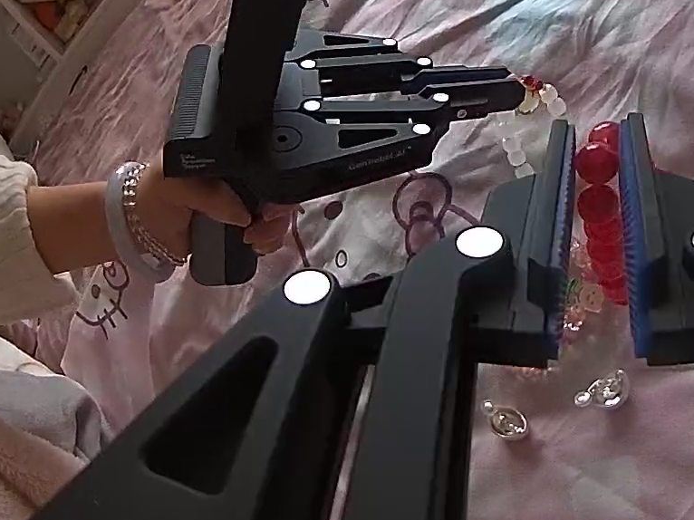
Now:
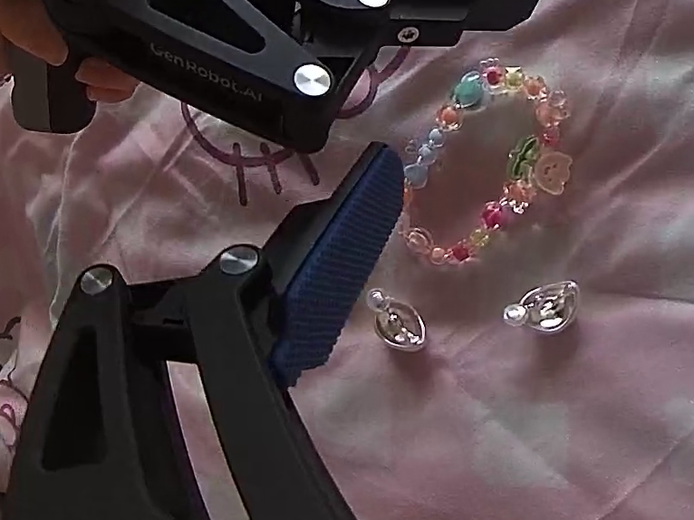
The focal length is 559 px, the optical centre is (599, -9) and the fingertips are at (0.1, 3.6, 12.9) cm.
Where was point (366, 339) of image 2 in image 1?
[487, 437]
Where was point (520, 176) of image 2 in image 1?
[571, 304]
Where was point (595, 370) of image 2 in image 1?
[649, 429]
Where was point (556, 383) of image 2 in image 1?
[624, 443]
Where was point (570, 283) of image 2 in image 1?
[619, 371]
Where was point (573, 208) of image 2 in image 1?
[615, 320]
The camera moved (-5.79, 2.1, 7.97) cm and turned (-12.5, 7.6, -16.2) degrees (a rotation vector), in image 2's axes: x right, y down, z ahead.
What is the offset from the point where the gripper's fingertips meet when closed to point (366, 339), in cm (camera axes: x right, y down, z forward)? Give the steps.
In image 1: (487, 437)
Lens distortion: too large to triangulate
Estimated depth ≈ 17.5 cm
Right of the camera ≈ -9.2 cm
Down from the camera ≈ 13.7 cm
Offset = (right, down, depth) - fingertips = (-9.2, 13.7, 17.5) - (0.1, 3.6, 12.9) = (-9.3, 10.1, 4.6) cm
Is that point where the fingertips would close? no
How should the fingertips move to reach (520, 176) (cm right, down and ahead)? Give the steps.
In image 1: (571, 304)
Lens distortion: too large to triangulate
Estimated depth ≈ 20.7 cm
Right of the camera ≈ -3.1 cm
Down from the camera ≈ 7.2 cm
Offset = (right, down, depth) - fingertips = (-3.1, 7.2, 20.7) - (0.1, 3.6, 12.9) = (-3.2, 3.6, 7.8) cm
Is that point where the fingertips would close? no
